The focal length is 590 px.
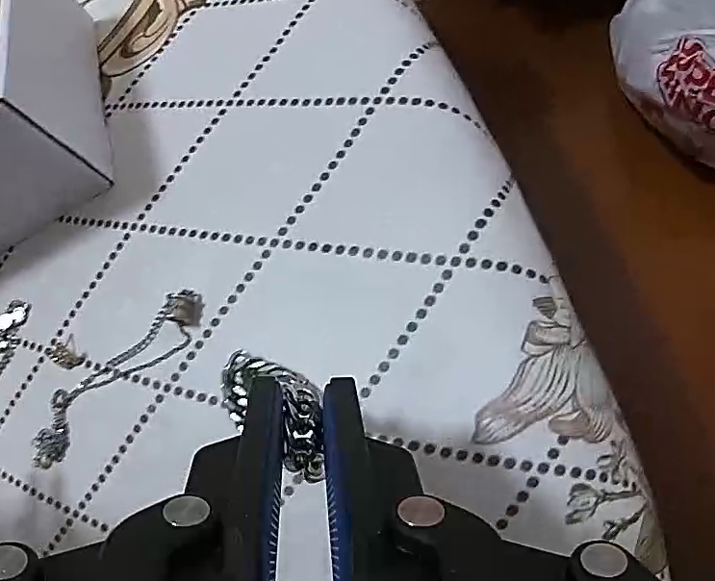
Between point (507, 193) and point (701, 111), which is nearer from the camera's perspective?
point (507, 193)

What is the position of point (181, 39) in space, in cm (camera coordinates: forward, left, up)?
(25.1, 8.1, 11.7)

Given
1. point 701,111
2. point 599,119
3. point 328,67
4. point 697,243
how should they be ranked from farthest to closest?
point 599,119 → point 697,243 → point 701,111 → point 328,67

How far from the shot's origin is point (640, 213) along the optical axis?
59.8 cm

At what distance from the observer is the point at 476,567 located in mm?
73

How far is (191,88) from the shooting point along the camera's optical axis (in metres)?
0.24

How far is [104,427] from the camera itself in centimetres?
20.2

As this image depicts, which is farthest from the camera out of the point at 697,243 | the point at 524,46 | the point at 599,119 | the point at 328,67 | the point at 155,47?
the point at 524,46

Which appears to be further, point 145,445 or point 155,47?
point 155,47

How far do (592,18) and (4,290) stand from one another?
2.425 feet

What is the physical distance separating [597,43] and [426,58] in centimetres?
57.9

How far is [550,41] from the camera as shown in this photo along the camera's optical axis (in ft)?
2.25

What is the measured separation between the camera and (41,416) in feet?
0.69

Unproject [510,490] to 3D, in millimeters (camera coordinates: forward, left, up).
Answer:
(160, -44, -57)

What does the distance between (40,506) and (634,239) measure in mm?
595

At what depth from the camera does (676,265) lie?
0.57 meters

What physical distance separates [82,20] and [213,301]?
178 millimetres

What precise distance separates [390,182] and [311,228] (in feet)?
0.10

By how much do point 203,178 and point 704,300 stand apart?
0.54m

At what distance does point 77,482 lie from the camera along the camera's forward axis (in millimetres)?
198

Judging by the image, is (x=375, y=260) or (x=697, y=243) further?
(x=697, y=243)

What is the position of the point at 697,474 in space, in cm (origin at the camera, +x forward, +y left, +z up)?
(50.8, -34.4, -18.9)

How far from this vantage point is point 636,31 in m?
0.56
